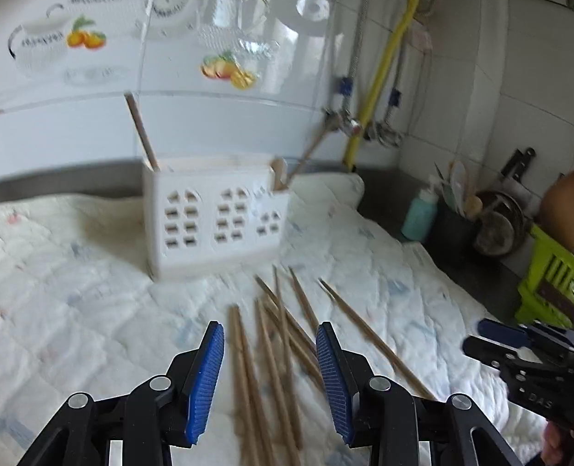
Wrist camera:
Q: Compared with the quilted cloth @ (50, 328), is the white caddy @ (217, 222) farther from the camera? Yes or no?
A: Yes
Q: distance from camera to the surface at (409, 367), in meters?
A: Looks like 0.274m.
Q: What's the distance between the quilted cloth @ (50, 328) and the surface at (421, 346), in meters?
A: Straight line: 0.433m.
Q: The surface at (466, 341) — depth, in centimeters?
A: 19.1cm, roughly.
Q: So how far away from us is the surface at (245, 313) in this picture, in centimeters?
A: Depth: 30.8cm.
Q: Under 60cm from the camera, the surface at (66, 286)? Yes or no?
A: Yes
